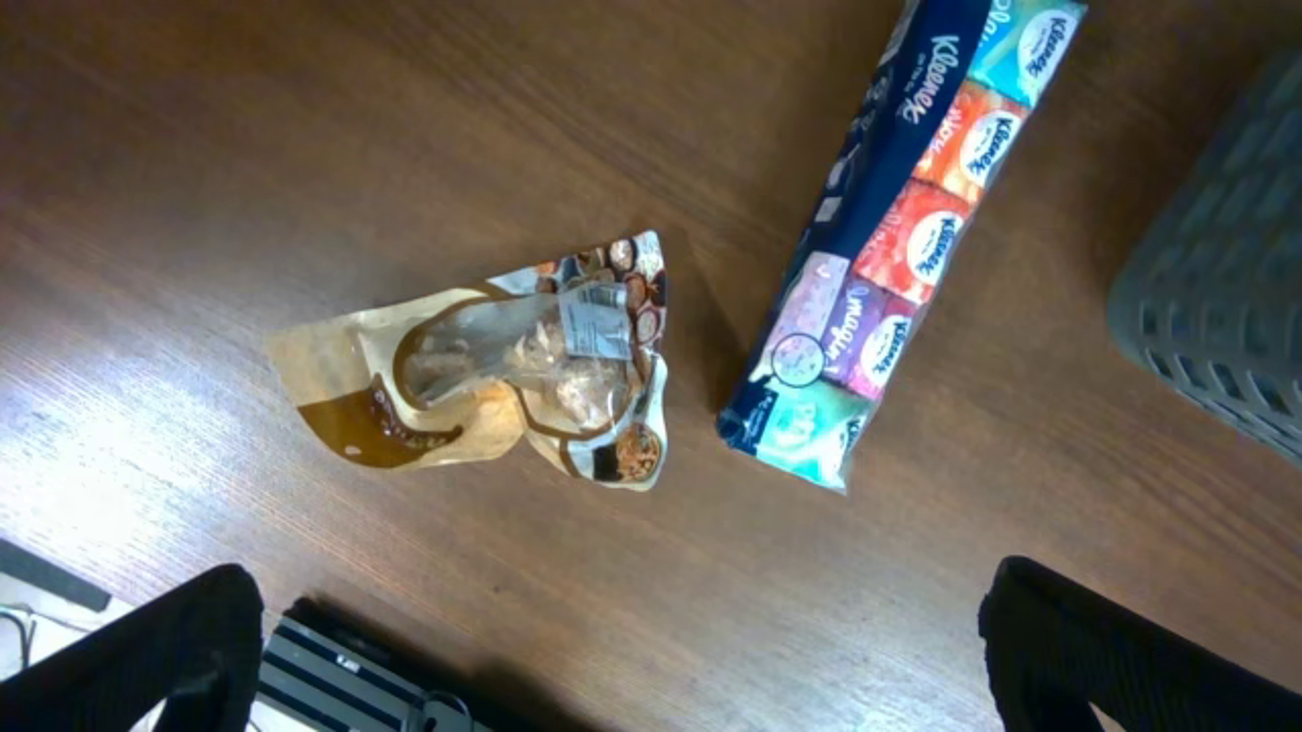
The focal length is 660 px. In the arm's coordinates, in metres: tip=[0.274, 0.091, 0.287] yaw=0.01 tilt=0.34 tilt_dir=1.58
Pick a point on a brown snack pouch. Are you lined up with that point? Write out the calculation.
Brown snack pouch: at (513, 356)
Where the gripper would land: (652, 374)
Gap right in the image ≈ -0.075 m
Gap up in the image ≈ 0.009 m
Image right, in the arm's axes = (cos(yaw), sin(yaw)) = (cos(0.01), sin(0.01)) = (1.000, 0.010)
Image up, in the arm's axes = (-sin(yaw), cos(yaw)) = (-0.010, 1.000)
Move = gap right × image right + gap up × image up = -0.075 × (1.000, 0.010) + 0.009 × (-0.010, 1.000) = (-0.075, 0.008) m
New position = tip + move = (0.274, 0.091) + (-0.075, 0.008) = (0.199, 0.099) m
Distance to move = √((-0.075)² + 0.008²) = 0.075 m
Lined up (within 0.02 m)? 0.075 ≥ 0.02, so no
